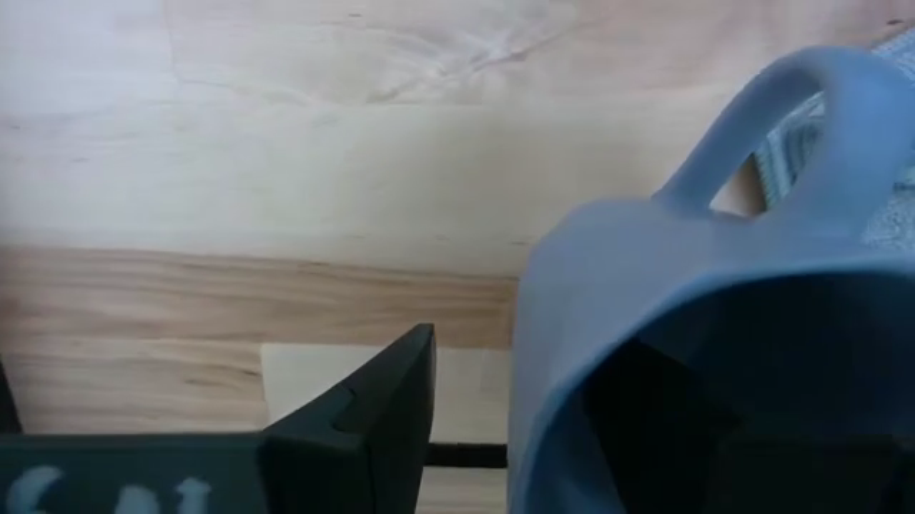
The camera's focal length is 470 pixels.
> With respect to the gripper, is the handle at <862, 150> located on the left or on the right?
Confirmed: right.
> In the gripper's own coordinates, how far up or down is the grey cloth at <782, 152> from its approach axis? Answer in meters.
The gripper should go 0.039 m up.
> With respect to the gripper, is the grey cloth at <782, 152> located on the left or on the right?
Confirmed: right.
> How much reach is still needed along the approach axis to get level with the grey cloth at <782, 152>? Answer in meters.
Roughly 0.049 m ahead of the tips.
